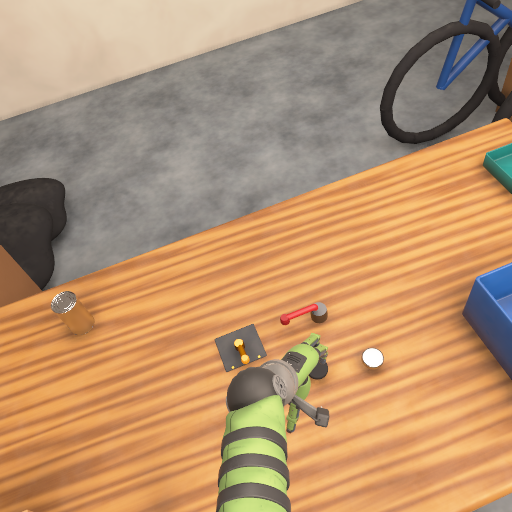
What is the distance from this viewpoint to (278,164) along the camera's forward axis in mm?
2747

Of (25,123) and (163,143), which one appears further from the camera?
(25,123)

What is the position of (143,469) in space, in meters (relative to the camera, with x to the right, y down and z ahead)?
(-0.253, 0.481, 1.106)

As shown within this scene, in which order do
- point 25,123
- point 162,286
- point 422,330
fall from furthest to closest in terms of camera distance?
point 25,123
point 162,286
point 422,330

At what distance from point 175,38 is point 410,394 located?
303.4 centimetres

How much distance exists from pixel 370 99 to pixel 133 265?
2089 millimetres

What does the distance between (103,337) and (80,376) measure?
0.116 metres

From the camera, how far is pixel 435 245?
1.359 m

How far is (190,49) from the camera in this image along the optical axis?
347.8 centimetres

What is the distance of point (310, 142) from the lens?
2.819 meters

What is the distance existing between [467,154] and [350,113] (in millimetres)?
1479

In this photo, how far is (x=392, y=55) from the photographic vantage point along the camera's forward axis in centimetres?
321.1

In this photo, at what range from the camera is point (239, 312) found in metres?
1.316

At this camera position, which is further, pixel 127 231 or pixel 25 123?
pixel 25 123

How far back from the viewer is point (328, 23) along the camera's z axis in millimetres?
3546

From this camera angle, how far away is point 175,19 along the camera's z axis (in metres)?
3.288

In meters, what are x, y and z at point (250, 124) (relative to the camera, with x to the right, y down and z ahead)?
(-0.033, -0.800, 2.988)

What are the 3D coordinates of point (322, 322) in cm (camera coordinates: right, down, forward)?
(17.1, 17.1, 126.3)

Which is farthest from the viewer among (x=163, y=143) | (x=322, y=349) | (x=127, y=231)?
(x=163, y=143)

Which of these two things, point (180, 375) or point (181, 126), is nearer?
point (180, 375)

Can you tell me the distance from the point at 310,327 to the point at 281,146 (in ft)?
5.807

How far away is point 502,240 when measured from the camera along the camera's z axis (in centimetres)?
133.9

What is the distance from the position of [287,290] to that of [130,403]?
0.494 m
